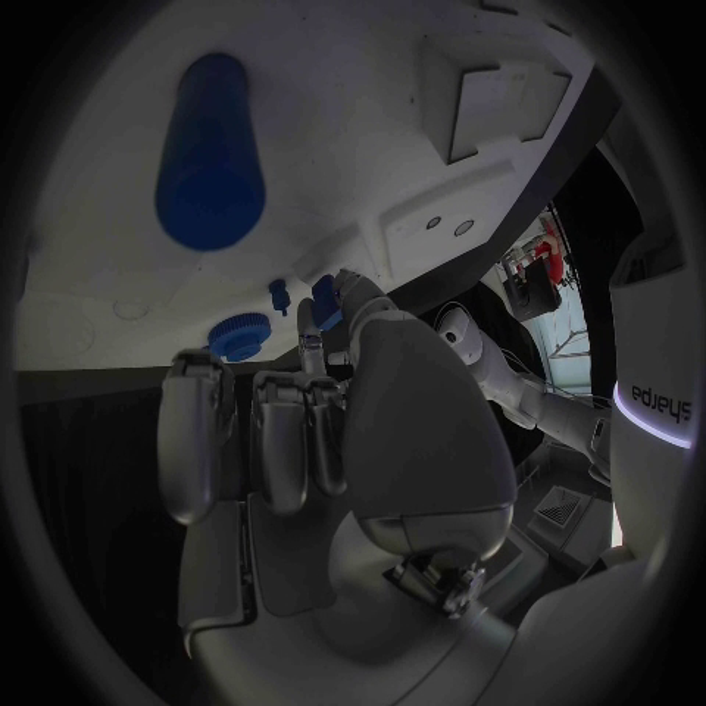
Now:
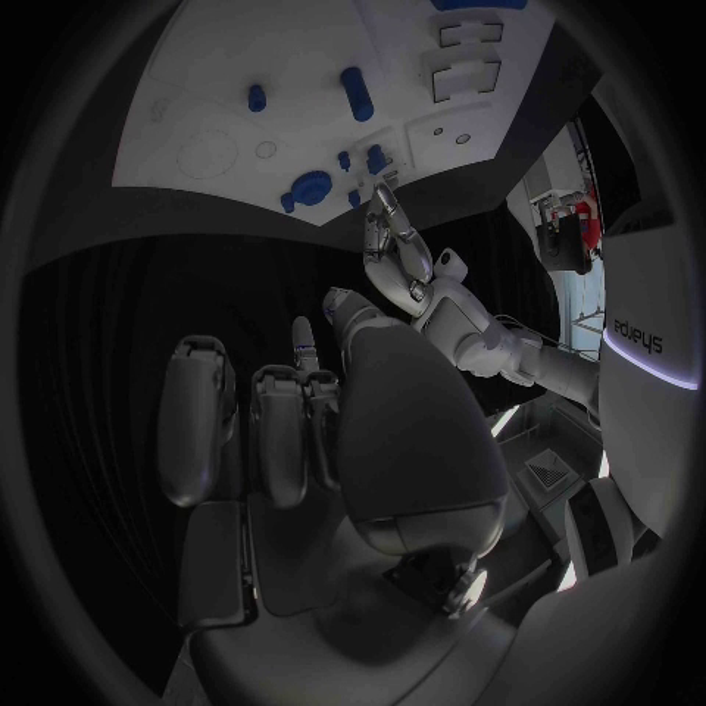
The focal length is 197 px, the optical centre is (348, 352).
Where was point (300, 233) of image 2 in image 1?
[250, 369]
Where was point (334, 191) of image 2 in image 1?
[280, 329]
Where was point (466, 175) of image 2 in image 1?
[451, 267]
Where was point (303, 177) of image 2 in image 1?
[223, 325]
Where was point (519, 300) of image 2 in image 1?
hidden
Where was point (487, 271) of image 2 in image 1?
hidden
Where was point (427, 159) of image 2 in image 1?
[409, 264]
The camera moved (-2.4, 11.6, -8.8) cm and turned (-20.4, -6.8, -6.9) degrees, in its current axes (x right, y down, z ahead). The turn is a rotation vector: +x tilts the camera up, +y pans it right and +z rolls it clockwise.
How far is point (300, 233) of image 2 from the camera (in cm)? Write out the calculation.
Same point in image 1: (250, 369)
Lens distortion: too large to triangulate
Depth by eye ≈ 45.7 cm
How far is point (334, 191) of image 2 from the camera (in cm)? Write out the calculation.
Same point in image 1: (280, 329)
Lens distortion: too large to triangulate
Depth by eye ≈ 30.5 cm
